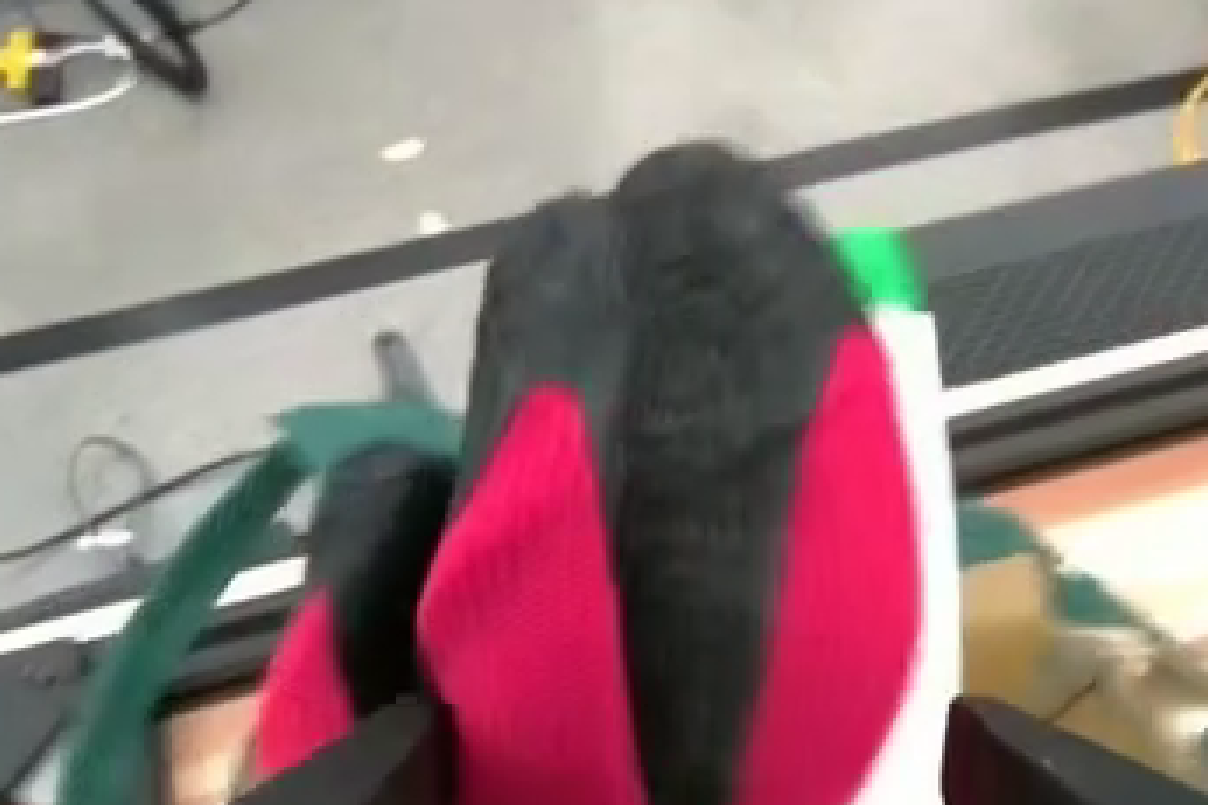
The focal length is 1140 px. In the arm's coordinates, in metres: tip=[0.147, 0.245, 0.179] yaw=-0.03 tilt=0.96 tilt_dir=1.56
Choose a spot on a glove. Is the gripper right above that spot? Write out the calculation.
Glove: pixel (646, 691)
Going straight down, the gripper lands at: (705, 757)
Offset right in the picture ≈ -0.005 m
Offset up in the picture ≈ 0.002 m
Picture right, in the arm's axes = (cos(yaw), sin(yaw)) = (cos(-0.03), sin(-0.03)) = (1.000, -0.030)
Picture up, in the arm's axes = (-sin(yaw), cos(yaw)) = (0.030, 1.000)
Move = offset right × picture right + offset up × picture up = -0.005 × (1.000, -0.030) + 0.002 × (0.030, 1.000) = (-0.005, 0.002) m
Goal = tip + move = (0.147, 0.245) + (-0.005, 0.002) = (0.142, 0.247) m
Length of the move = √((-0.005)² + 0.002²) = 0.005 m
Lined up (within 0.02 m)? 0.005 < 0.02, so yes
